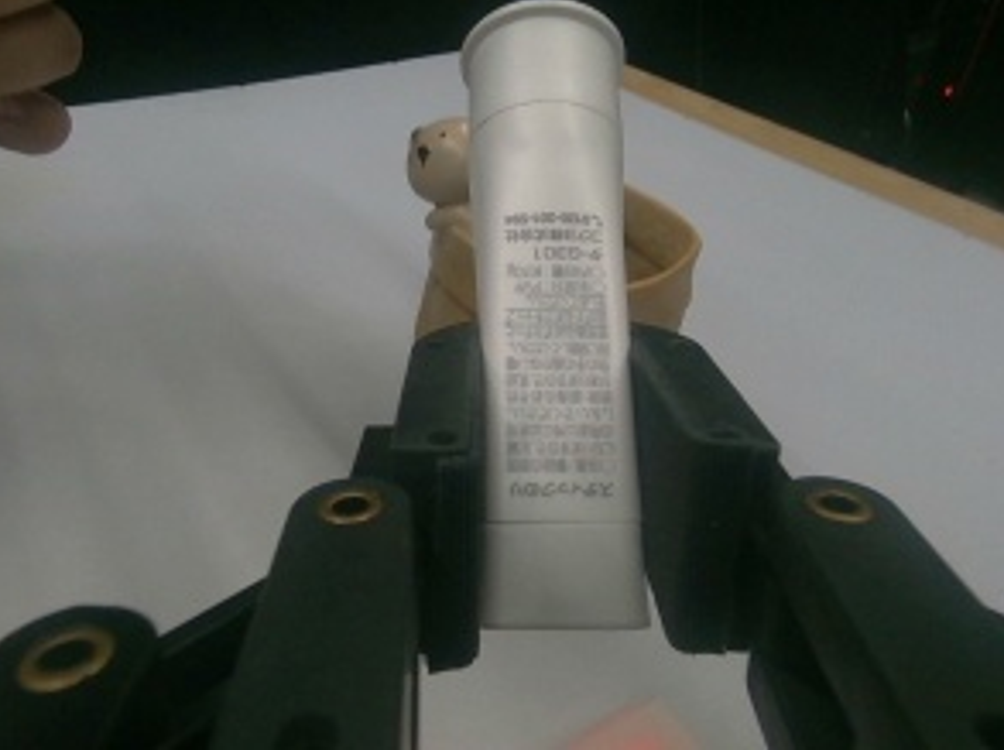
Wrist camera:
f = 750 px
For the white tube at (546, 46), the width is 1.7 cm.
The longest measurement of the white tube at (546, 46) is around 7.7 cm.
